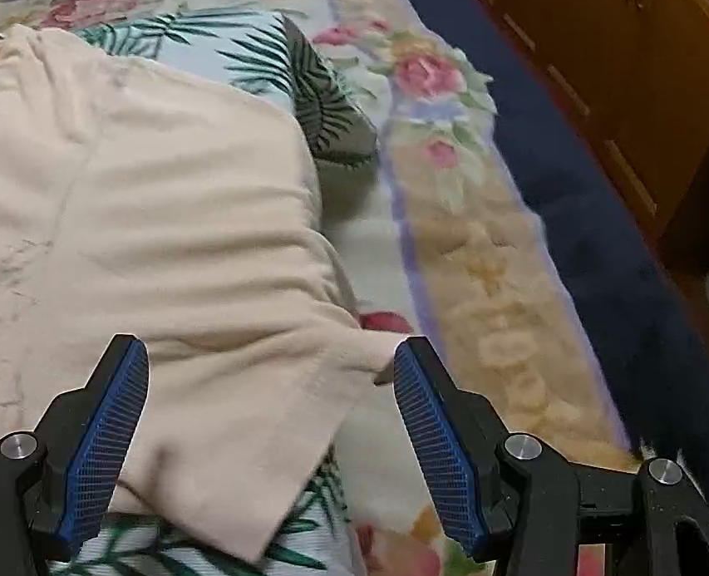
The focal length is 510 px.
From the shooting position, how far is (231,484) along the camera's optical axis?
0.495ft

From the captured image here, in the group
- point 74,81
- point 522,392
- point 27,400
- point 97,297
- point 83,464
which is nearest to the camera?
point 83,464

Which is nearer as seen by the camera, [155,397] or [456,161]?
[155,397]

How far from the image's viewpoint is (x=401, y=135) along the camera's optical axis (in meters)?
0.632

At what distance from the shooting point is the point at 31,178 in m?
0.217

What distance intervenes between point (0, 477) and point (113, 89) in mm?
259

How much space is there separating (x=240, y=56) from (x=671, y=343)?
48.7 cm

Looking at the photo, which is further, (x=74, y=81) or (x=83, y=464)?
(x=74, y=81)

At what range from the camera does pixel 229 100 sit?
259 millimetres

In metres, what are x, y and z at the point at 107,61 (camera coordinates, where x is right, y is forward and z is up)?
(-0.153, 0.273, 0.140)

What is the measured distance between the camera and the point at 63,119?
24.2 cm

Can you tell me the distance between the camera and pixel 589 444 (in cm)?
40.3

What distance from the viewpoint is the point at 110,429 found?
0.087m

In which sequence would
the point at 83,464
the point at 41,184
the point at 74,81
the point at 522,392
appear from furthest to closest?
1. the point at 522,392
2. the point at 74,81
3. the point at 41,184
4. the point at 83,464

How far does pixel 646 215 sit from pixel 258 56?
1.196 metres

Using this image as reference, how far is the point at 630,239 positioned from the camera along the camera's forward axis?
0.553 metres

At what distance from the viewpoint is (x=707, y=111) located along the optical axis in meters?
0.860

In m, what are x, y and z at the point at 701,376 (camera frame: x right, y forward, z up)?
(0.362, 0.442, -0.103)

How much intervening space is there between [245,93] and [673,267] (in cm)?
127.1

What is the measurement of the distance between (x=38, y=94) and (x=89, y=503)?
28.3 cm

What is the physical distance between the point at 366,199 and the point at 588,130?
111.8cm

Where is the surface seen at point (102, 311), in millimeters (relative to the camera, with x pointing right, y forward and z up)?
(-96, 182, -11)

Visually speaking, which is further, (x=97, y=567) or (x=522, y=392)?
(x=522, y=392)
